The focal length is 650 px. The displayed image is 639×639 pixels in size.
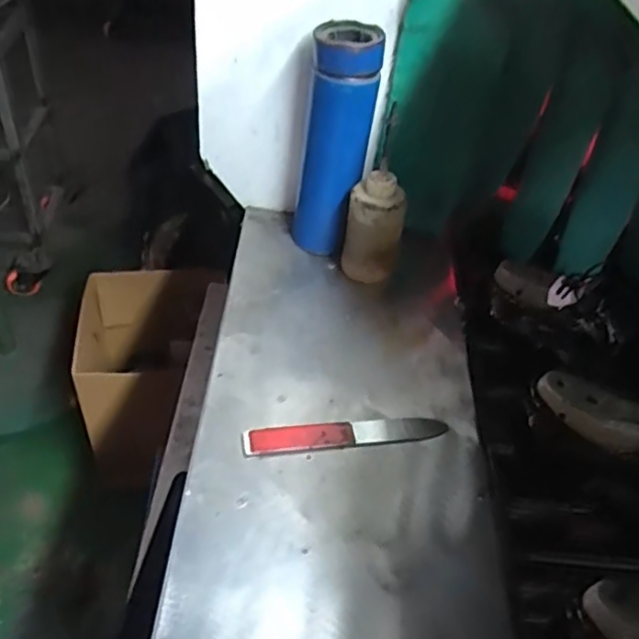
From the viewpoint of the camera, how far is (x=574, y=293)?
0.614 metres

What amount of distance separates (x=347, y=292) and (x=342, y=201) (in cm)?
9.3

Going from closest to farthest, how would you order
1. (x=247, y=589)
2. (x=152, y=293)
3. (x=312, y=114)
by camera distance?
(x=247, y=589) → (x=312, y=114) → (x=152, y=293)

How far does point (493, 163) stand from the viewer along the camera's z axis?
0.685 meters

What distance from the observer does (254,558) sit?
0.449 metres

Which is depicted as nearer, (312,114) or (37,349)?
(312,114)

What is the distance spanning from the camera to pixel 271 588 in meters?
0.435

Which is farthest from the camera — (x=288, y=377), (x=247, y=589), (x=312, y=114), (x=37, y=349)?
(x=37, y=349)

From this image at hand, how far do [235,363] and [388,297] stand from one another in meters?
0.188

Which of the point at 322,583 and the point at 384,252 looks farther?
the point at 384,252

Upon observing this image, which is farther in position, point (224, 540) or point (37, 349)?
point (37, 349)

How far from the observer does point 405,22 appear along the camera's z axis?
0.595m

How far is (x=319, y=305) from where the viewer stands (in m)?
0.642

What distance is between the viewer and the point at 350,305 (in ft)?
2.135

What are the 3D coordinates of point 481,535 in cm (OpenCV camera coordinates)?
(11.7, 15.6, 46.9)

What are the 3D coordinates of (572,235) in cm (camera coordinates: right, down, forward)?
(26.5, -8.8, 68.0)

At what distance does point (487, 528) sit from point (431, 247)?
0.349 meters

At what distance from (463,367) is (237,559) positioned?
0.268 meters

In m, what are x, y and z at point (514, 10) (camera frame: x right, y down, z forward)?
(0.179, -0.284, 0.596)

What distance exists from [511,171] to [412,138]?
0.361 ft

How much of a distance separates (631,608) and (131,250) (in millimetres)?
1368

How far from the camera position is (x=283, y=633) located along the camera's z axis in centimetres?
41.3

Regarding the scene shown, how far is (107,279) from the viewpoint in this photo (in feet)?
3.914
